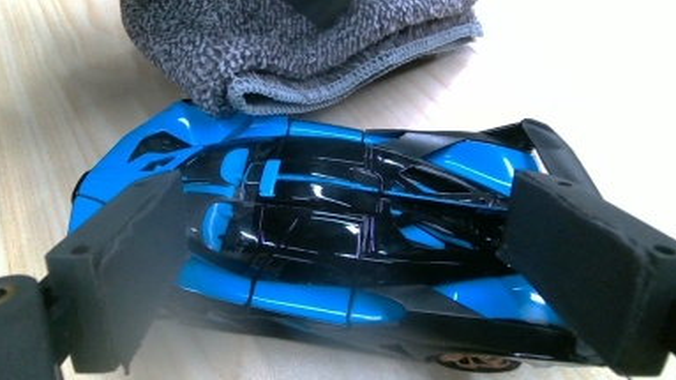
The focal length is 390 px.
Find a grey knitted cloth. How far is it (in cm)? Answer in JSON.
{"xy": [249, 59], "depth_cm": 12.3}
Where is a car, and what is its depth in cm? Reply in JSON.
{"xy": [345, 218], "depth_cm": 9.9}
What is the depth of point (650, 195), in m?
0.144
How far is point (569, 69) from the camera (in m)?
0.185
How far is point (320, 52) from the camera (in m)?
0.134
